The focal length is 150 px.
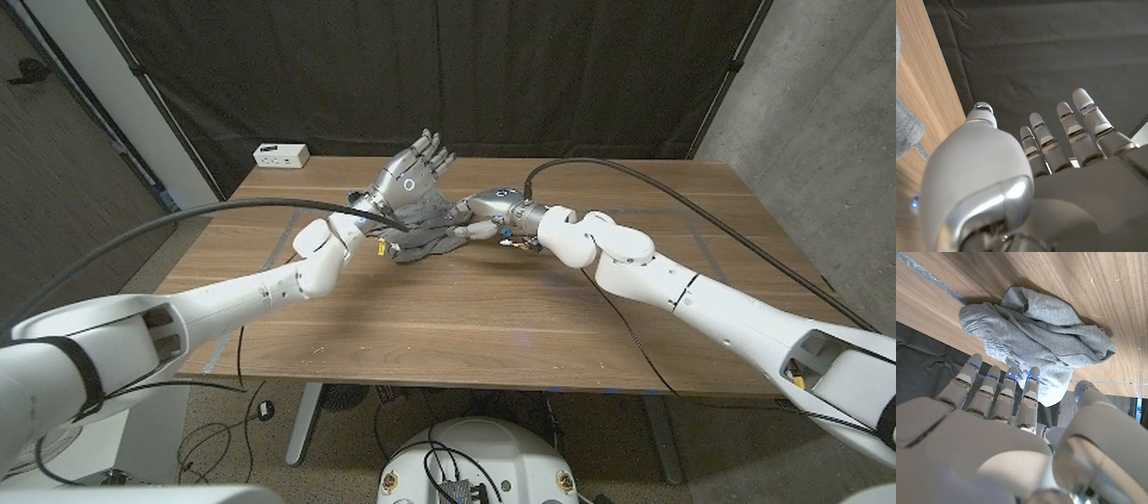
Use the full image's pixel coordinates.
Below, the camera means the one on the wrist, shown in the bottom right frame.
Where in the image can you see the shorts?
[1034,340]

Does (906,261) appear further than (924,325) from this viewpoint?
No

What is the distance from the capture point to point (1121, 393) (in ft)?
2.157

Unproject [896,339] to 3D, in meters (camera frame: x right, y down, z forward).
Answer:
(-0.324, -0.091, 0.385)

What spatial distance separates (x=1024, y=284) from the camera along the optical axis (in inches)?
8.32

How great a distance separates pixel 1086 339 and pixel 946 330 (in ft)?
1.050

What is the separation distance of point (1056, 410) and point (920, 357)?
82.5cm

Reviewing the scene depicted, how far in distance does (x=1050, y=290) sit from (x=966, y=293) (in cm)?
12.8

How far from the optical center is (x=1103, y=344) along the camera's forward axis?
27.2 centimetres

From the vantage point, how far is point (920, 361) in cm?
42.8

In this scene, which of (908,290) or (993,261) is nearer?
(993,261)

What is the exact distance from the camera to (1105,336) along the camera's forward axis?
0.268m

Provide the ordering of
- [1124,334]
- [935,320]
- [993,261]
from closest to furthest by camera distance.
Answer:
1. [993,261]
2. [1124,334]
3. [935,320]

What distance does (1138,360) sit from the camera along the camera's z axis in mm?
362

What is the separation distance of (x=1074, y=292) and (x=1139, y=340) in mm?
172

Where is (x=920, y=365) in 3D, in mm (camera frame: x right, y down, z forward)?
(-289, -32, 428)

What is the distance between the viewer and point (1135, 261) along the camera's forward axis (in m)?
0.164

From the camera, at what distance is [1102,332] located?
26.4cm
